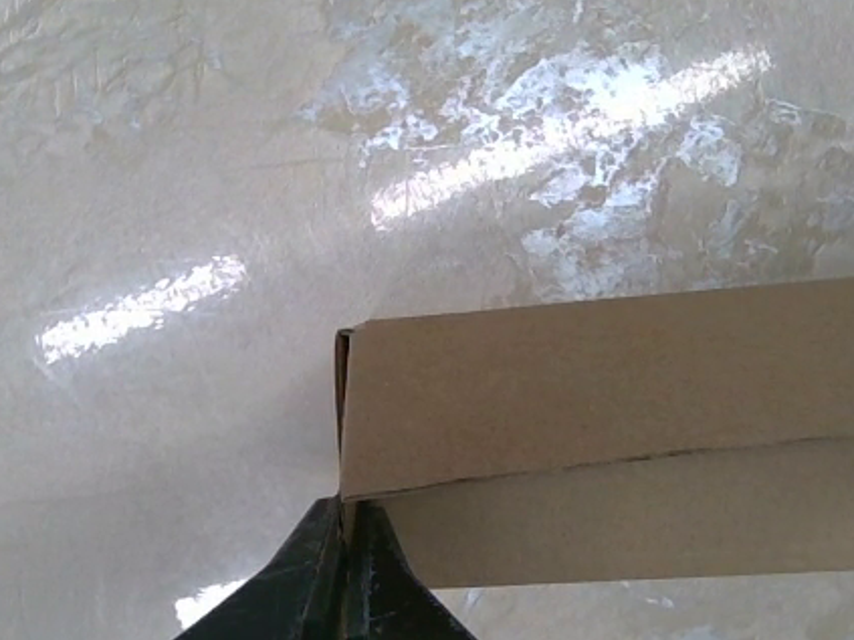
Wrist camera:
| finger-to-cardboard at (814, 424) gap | 0.081 meters |
